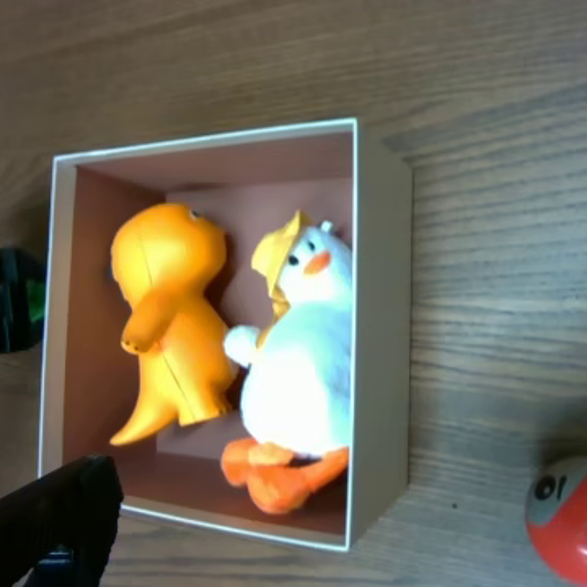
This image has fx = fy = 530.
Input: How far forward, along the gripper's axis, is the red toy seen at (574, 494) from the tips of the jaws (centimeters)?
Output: 10.2 cm
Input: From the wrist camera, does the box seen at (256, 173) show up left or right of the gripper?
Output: left
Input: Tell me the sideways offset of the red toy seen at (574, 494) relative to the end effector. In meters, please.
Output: 0.093 m right
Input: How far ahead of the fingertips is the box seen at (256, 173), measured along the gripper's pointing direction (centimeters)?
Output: 25.6 cm
